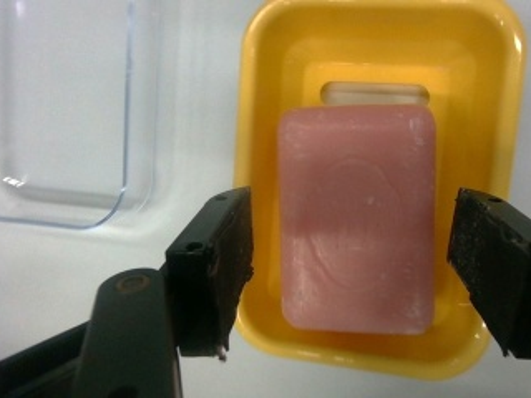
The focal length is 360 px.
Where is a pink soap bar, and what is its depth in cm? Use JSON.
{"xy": [354, 148], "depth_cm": 11.6}
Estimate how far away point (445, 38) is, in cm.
12.4
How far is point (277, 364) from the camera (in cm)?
17.1
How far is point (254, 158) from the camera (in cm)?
13.3
